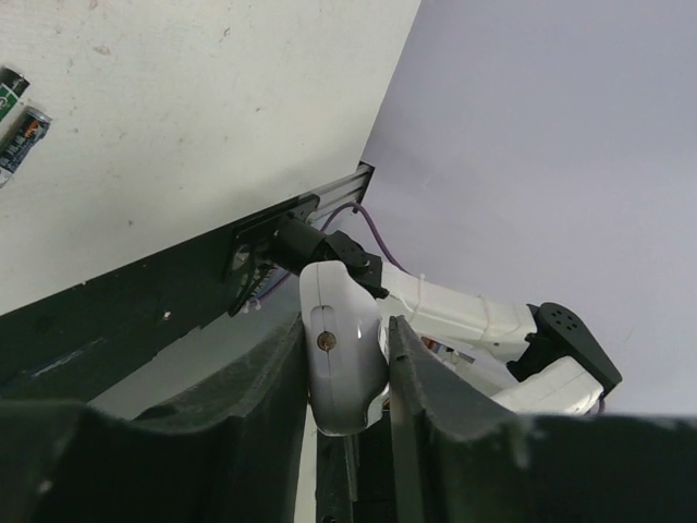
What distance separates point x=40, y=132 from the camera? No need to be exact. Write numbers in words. Twenty-four centimetres
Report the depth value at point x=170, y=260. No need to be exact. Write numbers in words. Forty-two centimetres
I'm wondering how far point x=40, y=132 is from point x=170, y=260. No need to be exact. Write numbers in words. Nineteen centimetres
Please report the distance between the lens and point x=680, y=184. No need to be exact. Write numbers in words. Sixty-six centimetres
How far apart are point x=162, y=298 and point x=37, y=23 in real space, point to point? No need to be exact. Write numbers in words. Twenty-six centimetres
